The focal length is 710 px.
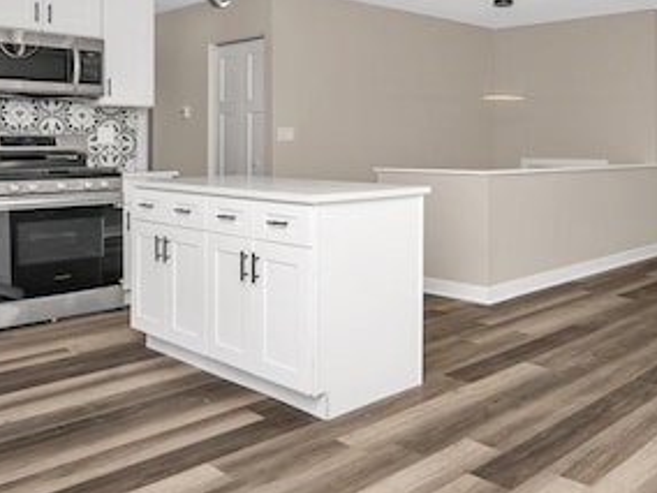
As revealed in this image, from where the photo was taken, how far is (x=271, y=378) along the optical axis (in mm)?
3340

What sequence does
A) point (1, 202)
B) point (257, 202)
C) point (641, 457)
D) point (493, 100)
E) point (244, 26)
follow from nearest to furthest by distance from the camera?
point (641, 457)
point (257, 202)
point (1, 202)
point (244, 26)
point (493, 100)

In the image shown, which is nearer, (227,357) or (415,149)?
(227,357)

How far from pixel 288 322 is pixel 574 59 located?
5.47 meters

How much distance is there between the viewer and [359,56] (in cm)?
679

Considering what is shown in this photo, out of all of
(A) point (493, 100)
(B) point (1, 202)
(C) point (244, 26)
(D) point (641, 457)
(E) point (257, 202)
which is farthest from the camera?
(A) point (493, 100)

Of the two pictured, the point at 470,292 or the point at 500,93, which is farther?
the point at 500,93

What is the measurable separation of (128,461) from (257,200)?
1.16 m

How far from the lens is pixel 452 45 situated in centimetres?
761

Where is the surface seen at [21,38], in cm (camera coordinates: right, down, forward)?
(-205, -145, 519)

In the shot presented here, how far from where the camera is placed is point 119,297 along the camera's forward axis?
5.48 m

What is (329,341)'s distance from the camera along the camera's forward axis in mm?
3168

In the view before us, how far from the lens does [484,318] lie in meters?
4.66

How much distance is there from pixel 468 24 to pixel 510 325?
451 cm

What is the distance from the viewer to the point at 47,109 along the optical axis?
5739 mm

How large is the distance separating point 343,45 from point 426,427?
4.52 metres

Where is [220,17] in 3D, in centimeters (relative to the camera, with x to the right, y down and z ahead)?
(-99, -218, 680)

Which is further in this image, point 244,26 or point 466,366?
point 244,26

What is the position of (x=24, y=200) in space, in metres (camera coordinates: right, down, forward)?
(-1.91, -0.33, 5.02)

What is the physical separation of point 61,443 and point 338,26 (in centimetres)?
461

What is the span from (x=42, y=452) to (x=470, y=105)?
602cm

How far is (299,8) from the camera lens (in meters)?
6.32

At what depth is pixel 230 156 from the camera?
689 centimetres
